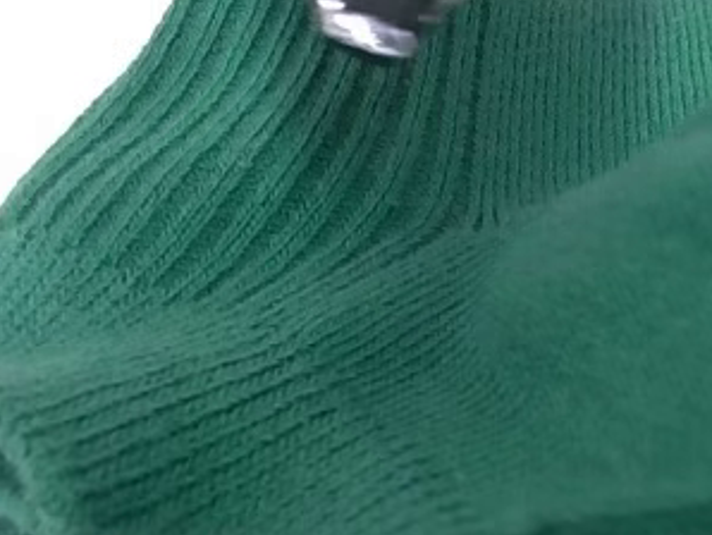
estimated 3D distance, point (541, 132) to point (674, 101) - 1.6 cm
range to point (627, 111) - 10.7 cm
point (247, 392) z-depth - 8.3 cm
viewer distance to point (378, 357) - 8.8 cm
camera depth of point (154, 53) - 10.4 cm
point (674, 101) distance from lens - 10.7 cm
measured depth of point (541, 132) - 10.6 cm
